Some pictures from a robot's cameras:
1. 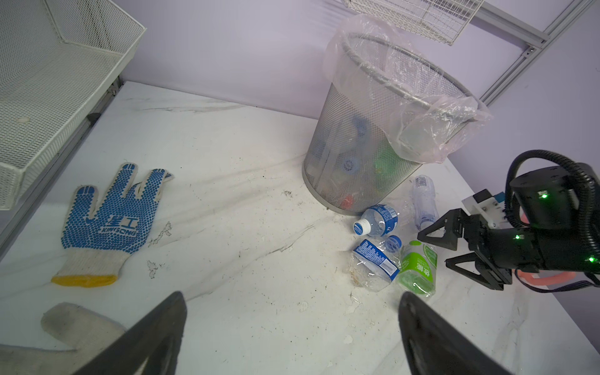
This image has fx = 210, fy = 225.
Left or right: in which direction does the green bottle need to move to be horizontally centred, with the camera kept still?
Left.

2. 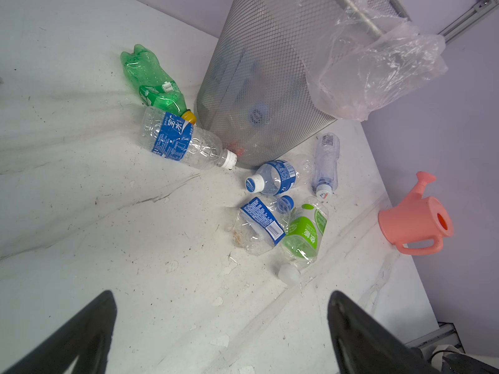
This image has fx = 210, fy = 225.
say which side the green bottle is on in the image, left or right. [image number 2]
Left.

